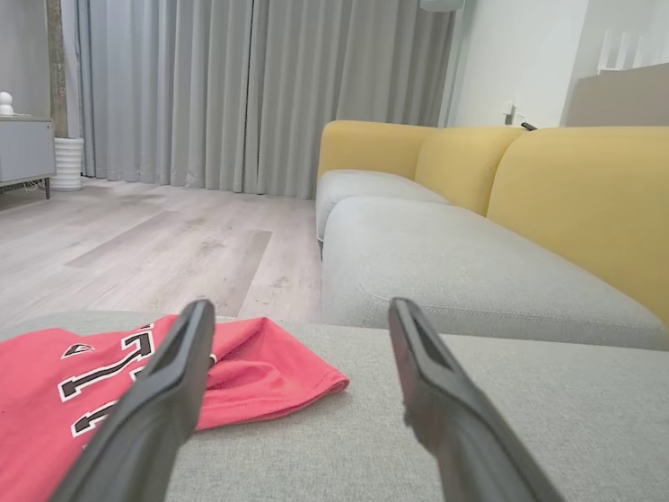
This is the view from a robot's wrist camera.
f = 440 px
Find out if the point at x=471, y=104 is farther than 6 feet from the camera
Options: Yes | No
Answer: Yes
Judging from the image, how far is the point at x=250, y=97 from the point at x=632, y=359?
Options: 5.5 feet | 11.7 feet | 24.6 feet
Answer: 11.7 feet
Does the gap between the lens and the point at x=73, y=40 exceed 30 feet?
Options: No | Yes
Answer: No
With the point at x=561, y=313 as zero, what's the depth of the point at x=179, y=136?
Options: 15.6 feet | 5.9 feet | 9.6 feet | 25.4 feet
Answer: 9.6 feet
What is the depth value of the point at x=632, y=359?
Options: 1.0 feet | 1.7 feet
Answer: 1.7 feet
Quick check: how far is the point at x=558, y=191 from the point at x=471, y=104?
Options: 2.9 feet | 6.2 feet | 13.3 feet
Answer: 6.2 feet
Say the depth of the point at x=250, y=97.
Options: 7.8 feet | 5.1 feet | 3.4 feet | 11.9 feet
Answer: 11.9 feet
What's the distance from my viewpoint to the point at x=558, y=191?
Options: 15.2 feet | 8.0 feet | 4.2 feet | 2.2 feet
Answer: 4.2 feet
